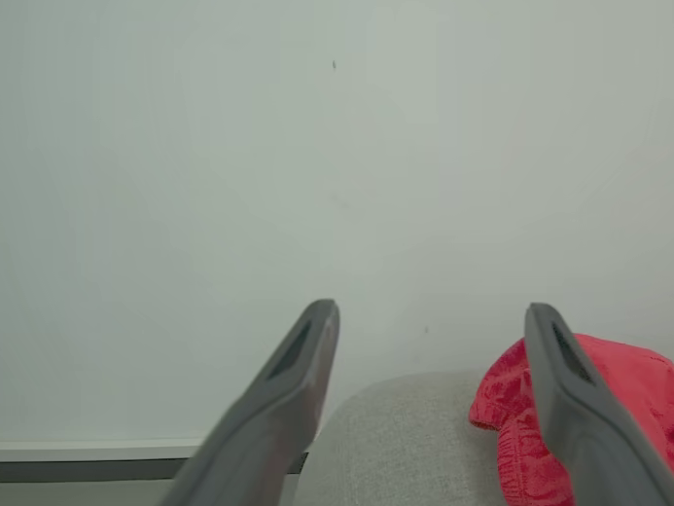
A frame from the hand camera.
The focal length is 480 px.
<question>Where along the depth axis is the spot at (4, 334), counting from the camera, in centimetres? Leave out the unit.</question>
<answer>66.7</answer>
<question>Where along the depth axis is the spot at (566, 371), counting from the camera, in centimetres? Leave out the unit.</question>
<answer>8.1</answer>
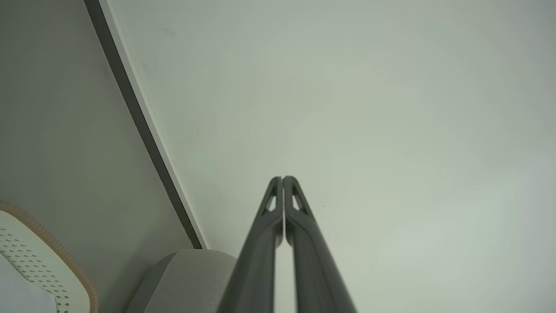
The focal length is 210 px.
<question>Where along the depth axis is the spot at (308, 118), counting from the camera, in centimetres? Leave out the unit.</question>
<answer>63.9</answer>
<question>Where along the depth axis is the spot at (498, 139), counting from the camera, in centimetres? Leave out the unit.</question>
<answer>62.9</answer>
